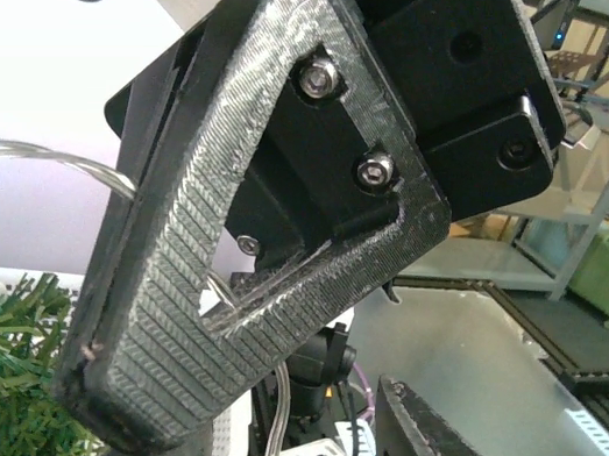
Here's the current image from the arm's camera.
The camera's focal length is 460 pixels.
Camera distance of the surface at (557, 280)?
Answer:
2.920 m
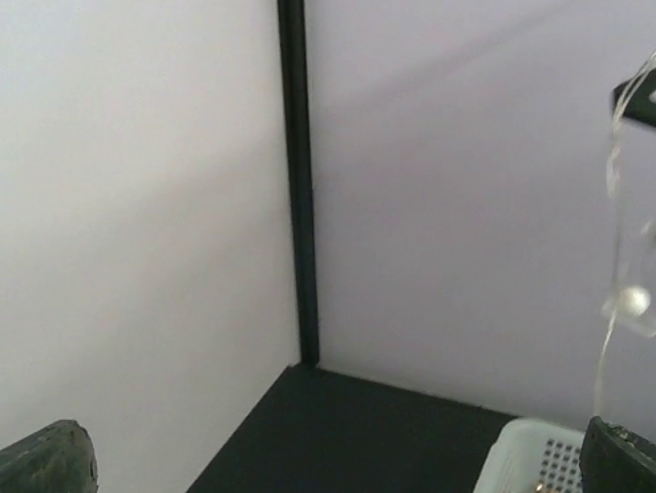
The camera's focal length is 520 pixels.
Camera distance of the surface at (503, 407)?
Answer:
0.840 m
